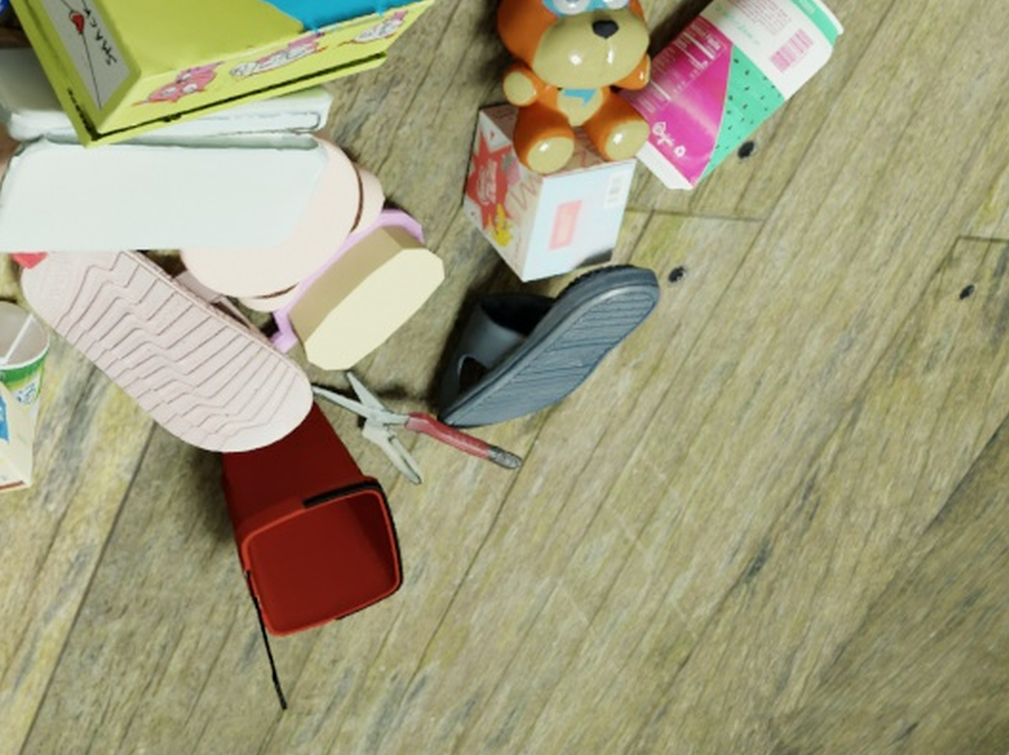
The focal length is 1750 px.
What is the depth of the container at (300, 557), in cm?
131.6
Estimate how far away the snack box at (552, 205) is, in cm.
126.4
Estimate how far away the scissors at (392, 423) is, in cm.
140.0
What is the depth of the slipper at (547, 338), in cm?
135.5
